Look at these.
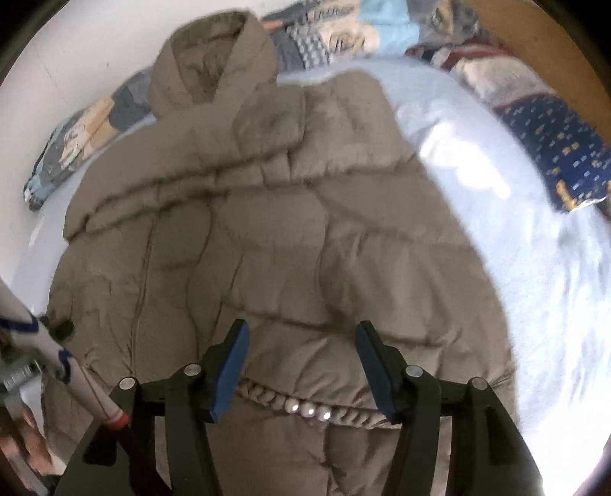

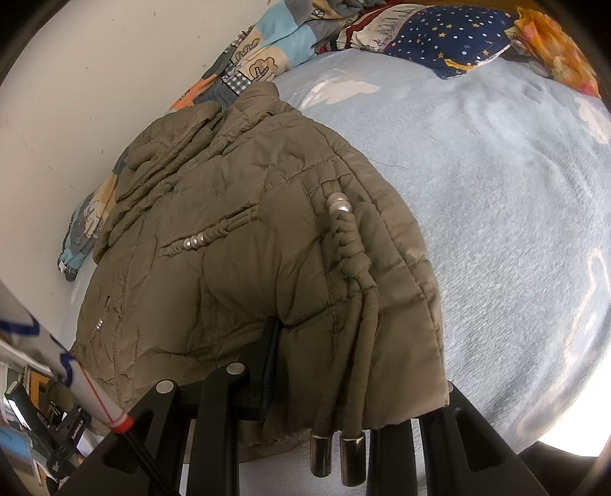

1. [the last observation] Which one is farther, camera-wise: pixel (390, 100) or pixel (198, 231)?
pixel (390, 100)
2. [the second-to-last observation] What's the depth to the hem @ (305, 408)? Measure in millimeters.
about 114 mm
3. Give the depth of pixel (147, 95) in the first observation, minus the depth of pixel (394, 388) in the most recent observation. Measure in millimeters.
233 mm
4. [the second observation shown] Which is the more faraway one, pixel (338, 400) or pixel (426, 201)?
pixel (426, 201)
